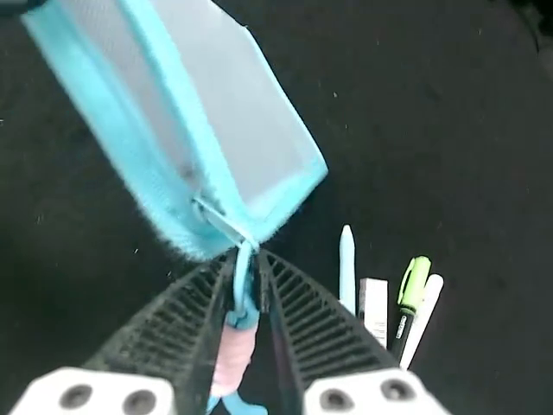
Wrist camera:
Operator: What is the true 3D distance from the small white eraser near (373, 307) to the blue pen near (348, 267)?
Robot: about 34 millimeters
Operator: Does the spot at (544, 48) or the green highlighter near (413, 289) sit farther from the camera?
Robot: the spot at (544, 48)
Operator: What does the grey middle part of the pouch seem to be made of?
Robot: Fine mesh or sheer fabric
Operator: 200 millimeters: is the small white eraser near (373, 307) farther than that from the camera? (Y/N)
Robot: Y
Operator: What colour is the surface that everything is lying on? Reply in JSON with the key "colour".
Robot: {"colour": "black"}
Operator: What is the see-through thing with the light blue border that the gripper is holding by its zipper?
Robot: It looks like a zippered mesh pouch, probably a pencil case.
